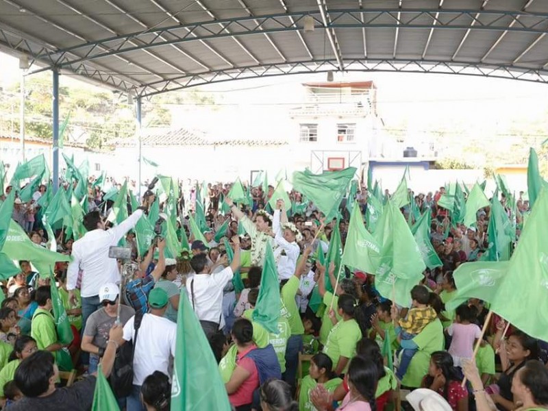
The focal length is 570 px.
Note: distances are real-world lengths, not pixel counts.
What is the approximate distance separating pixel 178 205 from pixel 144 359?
43.1 ft

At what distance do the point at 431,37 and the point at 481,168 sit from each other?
23.2 metres

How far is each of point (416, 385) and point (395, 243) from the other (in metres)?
1.38

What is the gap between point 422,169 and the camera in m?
37.2

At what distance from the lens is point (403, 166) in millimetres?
36594

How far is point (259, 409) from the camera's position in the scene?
14.1 feet

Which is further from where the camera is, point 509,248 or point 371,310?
point 509,248

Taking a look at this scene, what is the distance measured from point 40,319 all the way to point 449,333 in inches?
157

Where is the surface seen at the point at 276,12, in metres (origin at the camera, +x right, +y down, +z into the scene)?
(0.07, -5.31, 15.57)

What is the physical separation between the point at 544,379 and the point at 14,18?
14.0 m

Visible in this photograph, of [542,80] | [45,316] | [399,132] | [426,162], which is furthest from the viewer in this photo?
[399,132]

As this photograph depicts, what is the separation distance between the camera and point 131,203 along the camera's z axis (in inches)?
530

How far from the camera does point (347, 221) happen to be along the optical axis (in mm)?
12562

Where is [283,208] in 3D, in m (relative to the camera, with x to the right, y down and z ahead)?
(0.17, 0.06, 10.62)

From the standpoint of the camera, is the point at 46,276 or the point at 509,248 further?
the point at 509,248

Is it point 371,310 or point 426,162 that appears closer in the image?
point 371,310

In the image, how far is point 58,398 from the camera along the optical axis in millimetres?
3309

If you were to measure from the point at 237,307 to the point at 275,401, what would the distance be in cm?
283

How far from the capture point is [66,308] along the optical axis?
625cm

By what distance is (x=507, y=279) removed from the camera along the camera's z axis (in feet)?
12.0

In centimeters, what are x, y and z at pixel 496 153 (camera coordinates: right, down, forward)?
(1617, -381, 4112)

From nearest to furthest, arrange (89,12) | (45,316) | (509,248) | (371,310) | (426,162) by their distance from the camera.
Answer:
(45,316) → (371,310) → (509,248) → (89,12) → (426,162)

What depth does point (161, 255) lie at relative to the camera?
20.7ft
